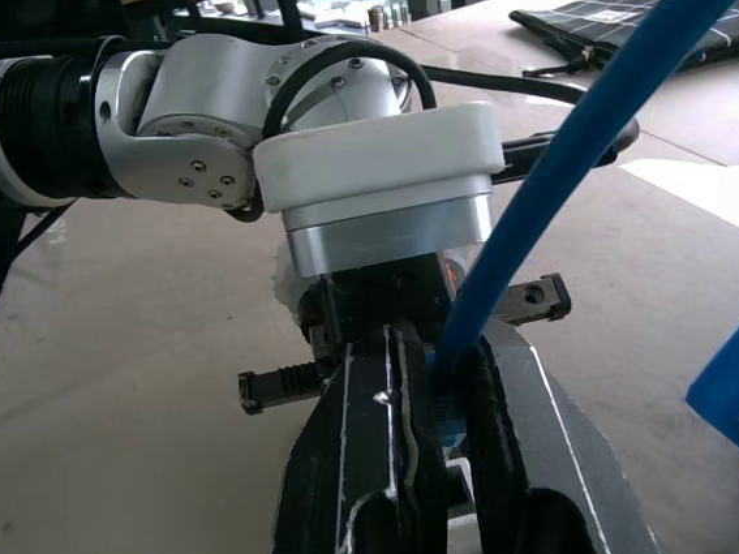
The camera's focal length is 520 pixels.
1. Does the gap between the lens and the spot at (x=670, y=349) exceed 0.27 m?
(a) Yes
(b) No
b
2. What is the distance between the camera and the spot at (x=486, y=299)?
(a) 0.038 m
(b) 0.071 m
b
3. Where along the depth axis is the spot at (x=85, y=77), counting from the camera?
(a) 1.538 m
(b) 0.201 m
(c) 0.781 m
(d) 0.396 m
b
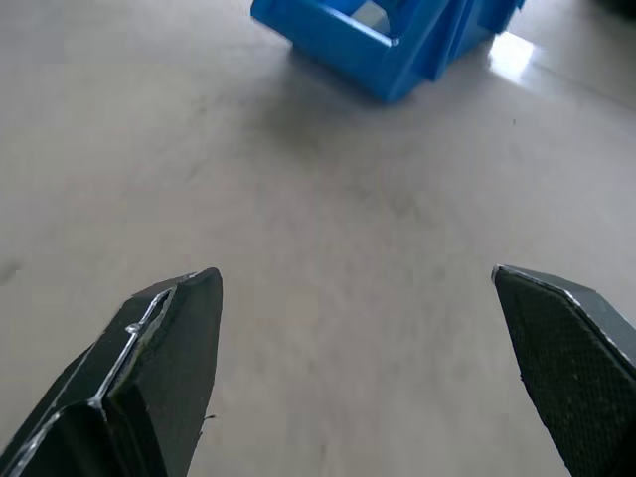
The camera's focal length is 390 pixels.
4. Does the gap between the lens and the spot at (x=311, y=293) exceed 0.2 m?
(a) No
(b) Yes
a
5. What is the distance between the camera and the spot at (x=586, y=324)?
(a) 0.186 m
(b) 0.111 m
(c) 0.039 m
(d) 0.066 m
d
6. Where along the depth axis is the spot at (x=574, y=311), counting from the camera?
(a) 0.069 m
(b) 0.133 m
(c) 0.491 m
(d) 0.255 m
a
